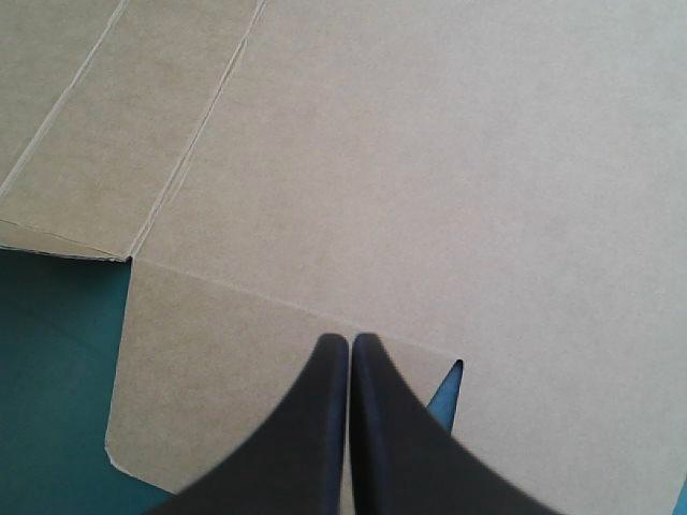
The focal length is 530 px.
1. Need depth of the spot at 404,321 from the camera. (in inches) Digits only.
10.2
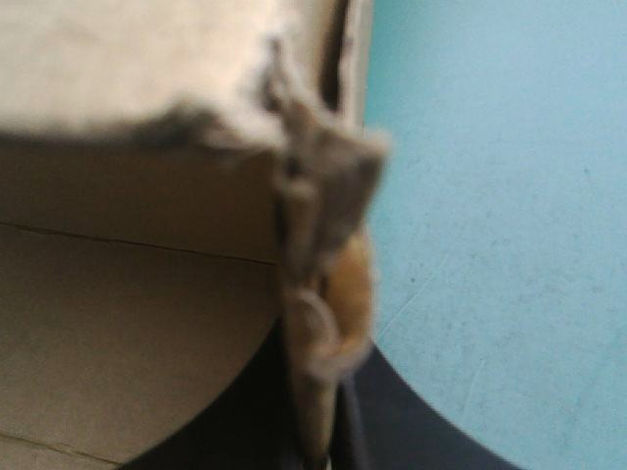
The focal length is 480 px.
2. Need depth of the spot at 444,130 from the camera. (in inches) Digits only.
11.6
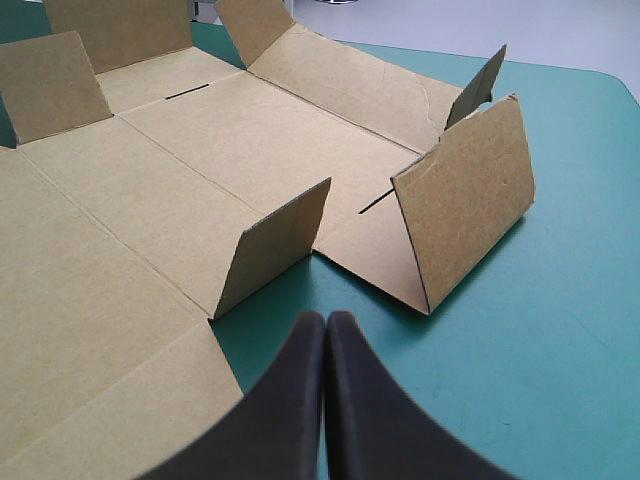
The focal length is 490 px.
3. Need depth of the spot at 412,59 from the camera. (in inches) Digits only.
26.8
